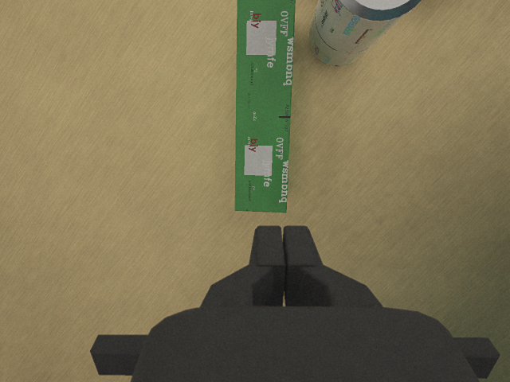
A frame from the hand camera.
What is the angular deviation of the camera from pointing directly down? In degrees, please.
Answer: 12°
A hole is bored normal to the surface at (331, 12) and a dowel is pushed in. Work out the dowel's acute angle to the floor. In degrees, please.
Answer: 0°
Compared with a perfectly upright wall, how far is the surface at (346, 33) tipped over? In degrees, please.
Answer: 0°
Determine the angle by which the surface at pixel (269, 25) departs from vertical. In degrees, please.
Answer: 90°
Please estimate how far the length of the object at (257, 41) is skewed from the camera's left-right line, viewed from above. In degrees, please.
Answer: 89°
